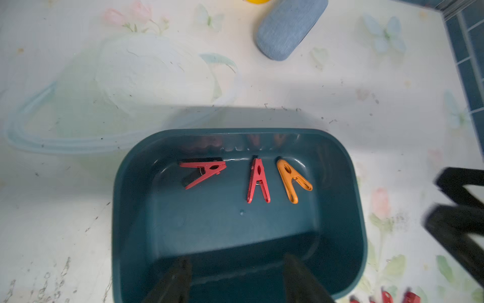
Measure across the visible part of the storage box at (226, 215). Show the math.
Physical size: about 24.8 cm
Edges: (112, 215), (362, 215)
Size in pixels = 362 - 112 = 250 px
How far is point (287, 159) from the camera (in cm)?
24.7
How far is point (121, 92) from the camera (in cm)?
21.0
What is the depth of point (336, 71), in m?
0.301
